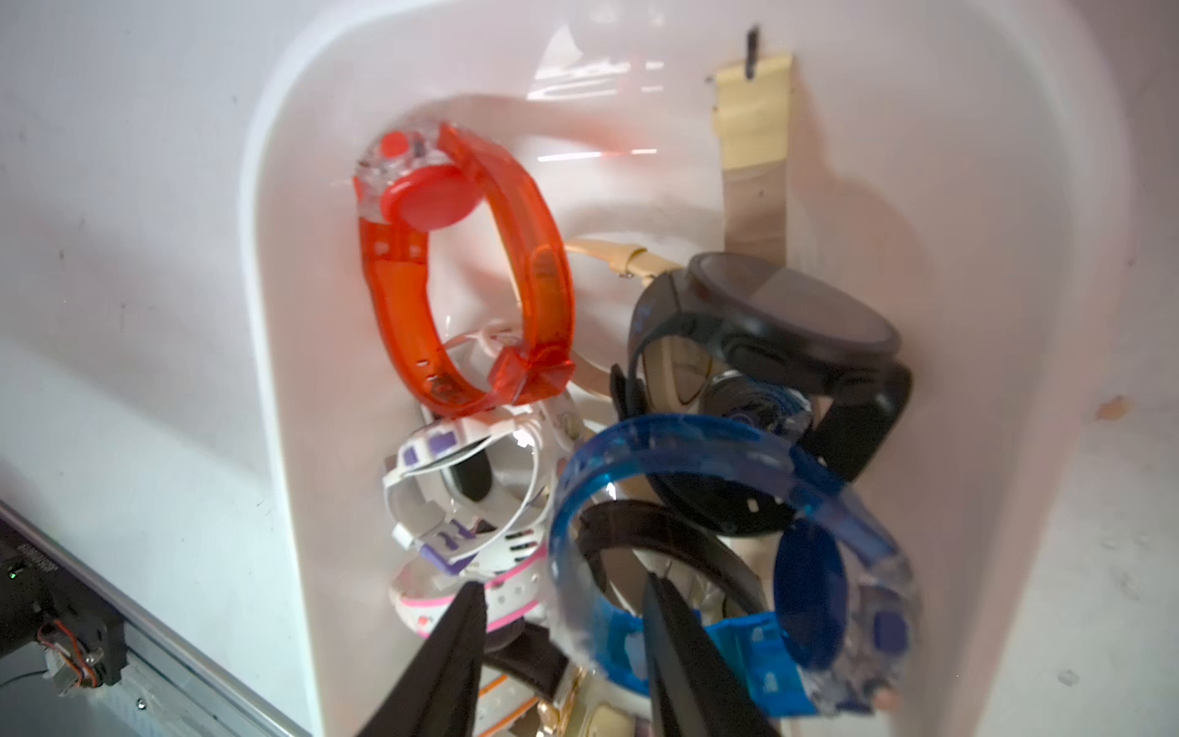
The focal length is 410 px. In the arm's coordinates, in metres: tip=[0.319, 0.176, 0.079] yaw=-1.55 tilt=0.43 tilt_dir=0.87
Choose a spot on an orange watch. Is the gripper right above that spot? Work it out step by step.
Orange watch: at (427, 170)
Where the gripper would land: (629, 482)
Error right in the image ≈ -0.045 m
Error up in the image ≈ 0.094 m
Image right, in the arm's axes = (cos(yaw), sin(yaw)) = (cos(-1.55), sin(-1.55)) = (0.021, -1.000)
Image up, in the arm's axes = (-sin(yaw), cos(yaw)) = (1.000, 0.021)
Move = error right * image right + error up * image up = -0.045 * (0.021, -1.000) + 0.094 * (1.000, 0.021) = (0.093, 0.047) m
Target = tip + move = (0.319, 0.176) + (0.093, 0.047) = (0.412, 0.223) m
Length of the move = sqrt(0.093^2 + 0.047^2) = 0.104 m
Lined up (within 0.02 m)? 0.104 >= 0.02, so no
